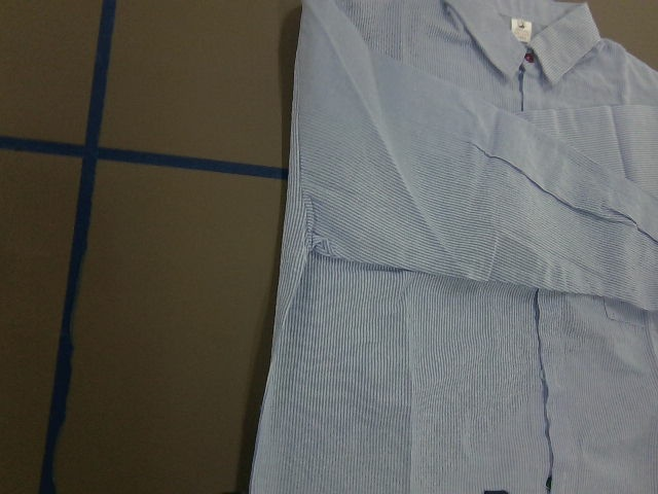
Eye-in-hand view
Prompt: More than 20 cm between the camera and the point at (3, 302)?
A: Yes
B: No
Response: A

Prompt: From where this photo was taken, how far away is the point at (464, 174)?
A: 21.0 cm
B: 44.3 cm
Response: B

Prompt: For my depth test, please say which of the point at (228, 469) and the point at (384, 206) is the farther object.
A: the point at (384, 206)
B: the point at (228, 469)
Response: A

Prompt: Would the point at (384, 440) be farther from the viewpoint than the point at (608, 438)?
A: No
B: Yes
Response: A

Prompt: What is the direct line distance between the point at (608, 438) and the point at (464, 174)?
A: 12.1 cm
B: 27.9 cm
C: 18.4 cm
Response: B

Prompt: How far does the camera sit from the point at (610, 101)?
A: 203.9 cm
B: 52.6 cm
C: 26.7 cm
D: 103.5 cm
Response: B

